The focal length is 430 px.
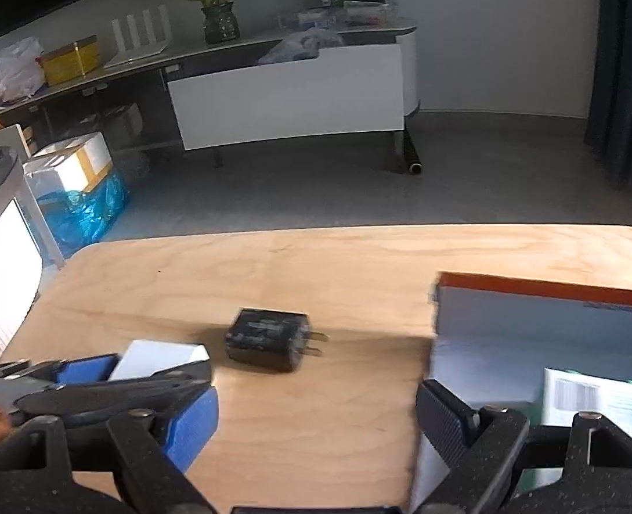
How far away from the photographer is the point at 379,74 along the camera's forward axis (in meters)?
0.966

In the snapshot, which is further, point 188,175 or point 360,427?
point 188,175

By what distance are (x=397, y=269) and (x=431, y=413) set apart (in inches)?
8.21

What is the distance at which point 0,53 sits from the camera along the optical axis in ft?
3.518

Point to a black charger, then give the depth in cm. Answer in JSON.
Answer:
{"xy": [267, 338], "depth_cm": 24.8}

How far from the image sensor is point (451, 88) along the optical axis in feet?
4.480

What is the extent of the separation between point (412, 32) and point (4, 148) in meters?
1.011

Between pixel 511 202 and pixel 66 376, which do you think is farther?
pixel 511 202

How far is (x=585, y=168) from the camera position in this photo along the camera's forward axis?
117.8 centimetres

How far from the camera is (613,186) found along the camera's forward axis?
108.4 centimetres

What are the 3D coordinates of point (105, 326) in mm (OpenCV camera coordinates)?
(-162, 51, 303)

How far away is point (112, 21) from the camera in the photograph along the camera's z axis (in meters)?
1.233

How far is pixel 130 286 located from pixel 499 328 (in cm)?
28.4

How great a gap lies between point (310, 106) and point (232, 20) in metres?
0.406

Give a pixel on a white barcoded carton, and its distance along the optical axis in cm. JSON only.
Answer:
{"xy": [581, 395], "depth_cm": 17.0}

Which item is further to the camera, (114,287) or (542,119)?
(542,119)

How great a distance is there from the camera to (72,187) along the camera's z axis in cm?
103.7

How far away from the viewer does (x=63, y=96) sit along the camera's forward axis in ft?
3.860

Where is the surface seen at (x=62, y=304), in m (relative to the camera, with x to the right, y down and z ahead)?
(-0.222, 0.038, 0.332)

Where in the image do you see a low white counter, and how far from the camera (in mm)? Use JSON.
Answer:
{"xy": [6, 251], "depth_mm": 538}

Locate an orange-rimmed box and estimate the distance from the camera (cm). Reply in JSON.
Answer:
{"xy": [546, 326], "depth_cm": 22.2}
